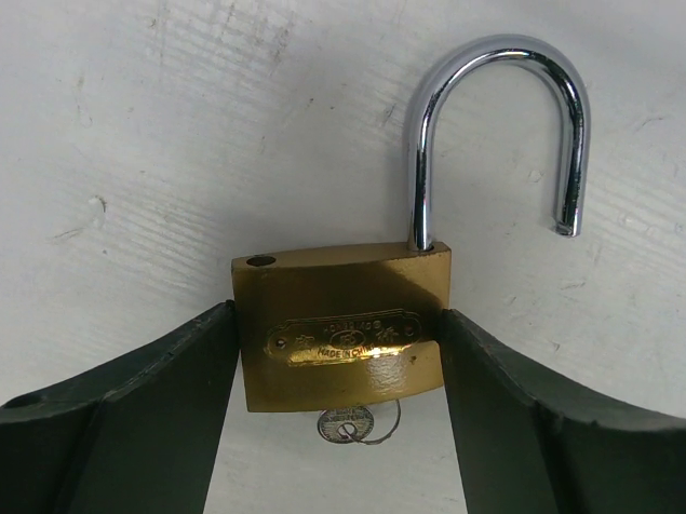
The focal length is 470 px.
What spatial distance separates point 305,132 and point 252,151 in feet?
0.055

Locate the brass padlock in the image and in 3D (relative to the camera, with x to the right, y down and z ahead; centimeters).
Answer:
(344, 311), at (0.0, 1.6, 14.1)

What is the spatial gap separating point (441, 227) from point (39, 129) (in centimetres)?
12.3

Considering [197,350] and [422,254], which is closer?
[197,350]

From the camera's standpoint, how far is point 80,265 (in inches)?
5.92

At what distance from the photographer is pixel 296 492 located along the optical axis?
18.6 cm

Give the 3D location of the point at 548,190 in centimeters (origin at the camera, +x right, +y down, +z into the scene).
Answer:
(6.6, -2.1, 14.8)

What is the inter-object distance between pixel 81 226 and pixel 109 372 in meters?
0.073

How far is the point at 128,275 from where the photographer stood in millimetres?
152

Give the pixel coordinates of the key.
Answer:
(352, 424)

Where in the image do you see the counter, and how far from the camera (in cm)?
(61, 127), 13.6 cm

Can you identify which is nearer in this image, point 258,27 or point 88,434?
point 88,434

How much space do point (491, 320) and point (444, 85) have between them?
80 millimetres

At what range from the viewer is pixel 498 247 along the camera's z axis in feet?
0.504

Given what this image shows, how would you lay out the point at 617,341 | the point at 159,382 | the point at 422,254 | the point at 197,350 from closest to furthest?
the point at 159,382 → the point at 197,350 → the point at 422,254 → the point at 617,341

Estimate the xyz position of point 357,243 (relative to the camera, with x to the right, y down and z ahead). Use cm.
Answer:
(0.5, -0.4, 15.1)

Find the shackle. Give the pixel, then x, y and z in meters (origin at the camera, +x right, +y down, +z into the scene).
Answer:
[421,160], at (0.024, -0.029, 0.141)

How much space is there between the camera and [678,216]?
0.500 ft

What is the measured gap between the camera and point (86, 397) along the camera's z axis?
77 mm

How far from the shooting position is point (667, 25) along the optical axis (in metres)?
0.133

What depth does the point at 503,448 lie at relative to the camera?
0.082 m
